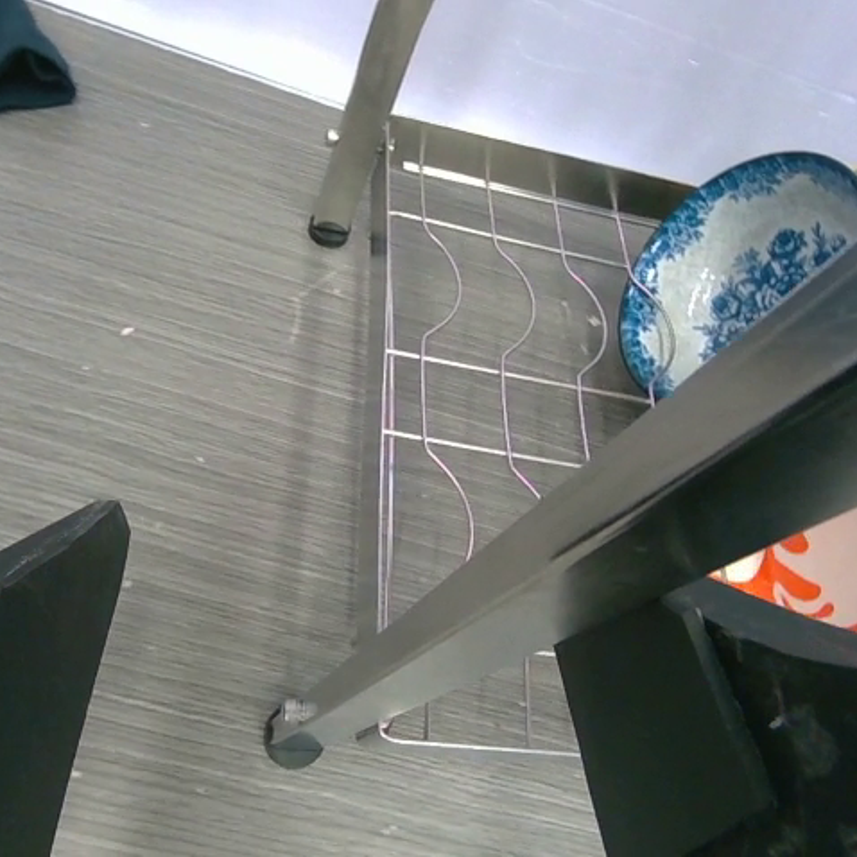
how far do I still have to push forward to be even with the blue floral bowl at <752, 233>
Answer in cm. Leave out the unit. 21.5
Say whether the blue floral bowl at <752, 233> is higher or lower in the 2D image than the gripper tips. higher
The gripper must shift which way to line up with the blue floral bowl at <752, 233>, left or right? right
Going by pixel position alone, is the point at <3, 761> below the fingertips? yes
